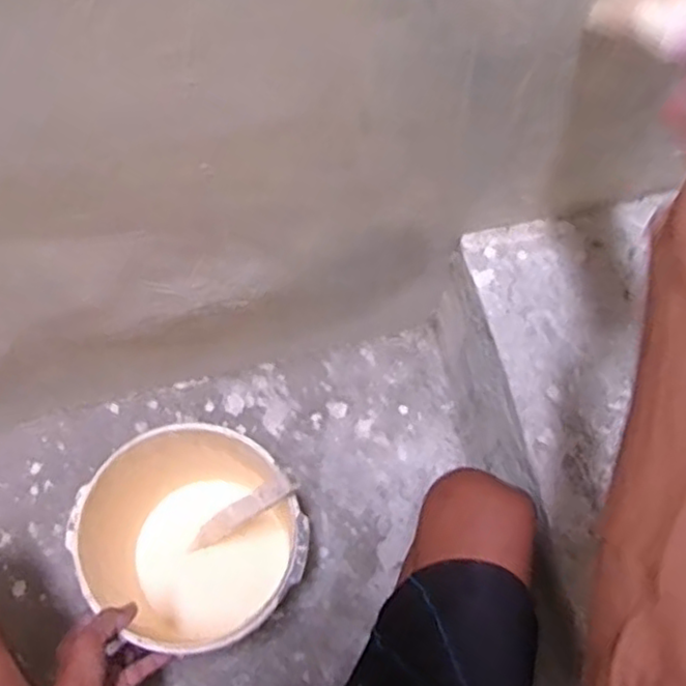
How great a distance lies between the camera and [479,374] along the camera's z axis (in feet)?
2.54

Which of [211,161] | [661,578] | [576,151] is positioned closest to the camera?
[661,578]

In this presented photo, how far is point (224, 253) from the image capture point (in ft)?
2.10

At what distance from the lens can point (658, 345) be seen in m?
0.40

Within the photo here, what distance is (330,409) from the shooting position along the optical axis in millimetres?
918

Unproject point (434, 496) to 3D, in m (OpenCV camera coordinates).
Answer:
(0.082, 0.137, 0.652)

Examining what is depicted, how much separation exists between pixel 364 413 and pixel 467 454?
138 mm

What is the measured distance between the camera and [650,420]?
0.40m

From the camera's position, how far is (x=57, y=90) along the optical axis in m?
0.45

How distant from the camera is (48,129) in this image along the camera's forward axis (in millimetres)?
475

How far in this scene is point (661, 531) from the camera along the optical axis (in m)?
0.38

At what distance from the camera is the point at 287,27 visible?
1.473 ft

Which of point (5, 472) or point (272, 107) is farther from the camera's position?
point (5, 472)

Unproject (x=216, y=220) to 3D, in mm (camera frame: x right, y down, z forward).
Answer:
(-102, -98, 596)

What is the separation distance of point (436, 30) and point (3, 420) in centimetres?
70.4

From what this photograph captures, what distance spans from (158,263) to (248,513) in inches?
10.38

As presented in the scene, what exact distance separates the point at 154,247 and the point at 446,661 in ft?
1.33

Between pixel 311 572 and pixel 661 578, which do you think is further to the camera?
pixel 311 572

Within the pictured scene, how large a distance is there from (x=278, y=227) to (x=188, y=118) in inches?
5.81

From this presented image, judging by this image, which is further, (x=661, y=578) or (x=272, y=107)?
(x=272, y=107)

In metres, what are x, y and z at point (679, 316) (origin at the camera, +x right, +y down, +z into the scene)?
(0.173, -0.013, 0.391)

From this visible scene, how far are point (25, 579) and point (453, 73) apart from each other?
0.72m

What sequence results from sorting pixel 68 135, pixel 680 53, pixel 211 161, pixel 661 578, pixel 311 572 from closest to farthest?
pixel 661 578
pixel 680 53
pixel 68 135
pixel 211 161
pixel 311 572
